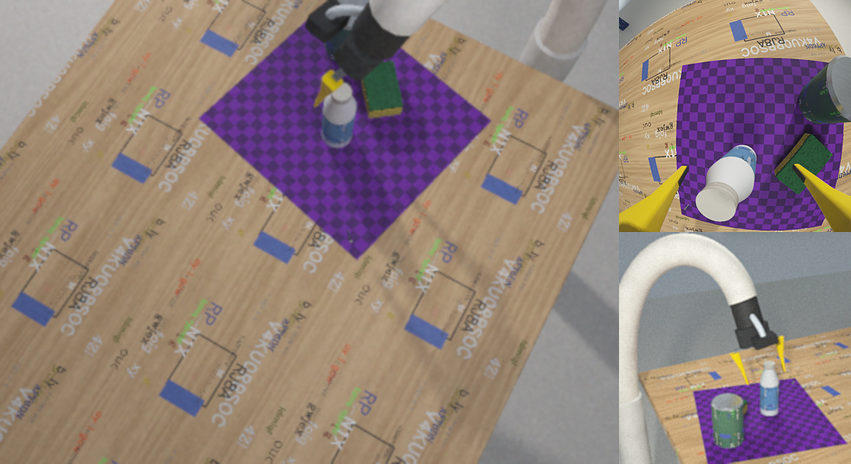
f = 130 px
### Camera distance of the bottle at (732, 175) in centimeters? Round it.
10 centimeters

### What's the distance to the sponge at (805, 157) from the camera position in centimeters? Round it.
17 centimeters

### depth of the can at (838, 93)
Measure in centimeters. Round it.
9 centimeters

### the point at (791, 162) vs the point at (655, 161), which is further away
The point at (655, 161)

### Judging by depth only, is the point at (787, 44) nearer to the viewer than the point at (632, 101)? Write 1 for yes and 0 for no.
1

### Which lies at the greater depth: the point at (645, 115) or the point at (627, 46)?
The point at (627, 46)

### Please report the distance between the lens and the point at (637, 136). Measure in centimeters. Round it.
27 centimeters

